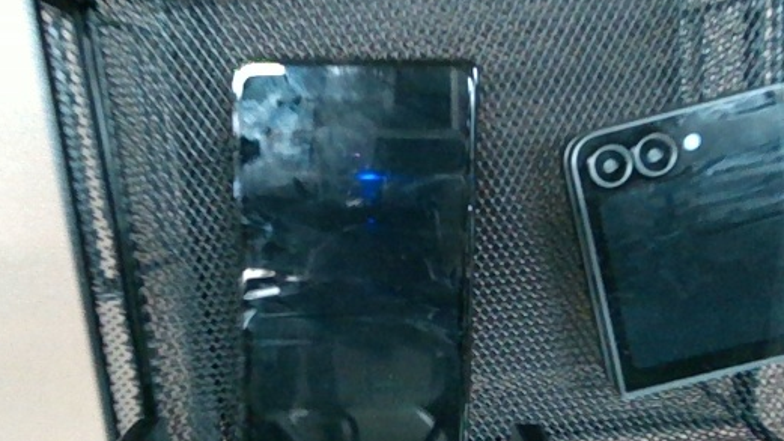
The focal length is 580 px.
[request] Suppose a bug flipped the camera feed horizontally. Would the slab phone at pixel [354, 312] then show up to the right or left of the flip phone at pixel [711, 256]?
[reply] Right.
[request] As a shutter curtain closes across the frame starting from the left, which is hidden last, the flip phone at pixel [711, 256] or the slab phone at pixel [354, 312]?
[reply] The flip phone.
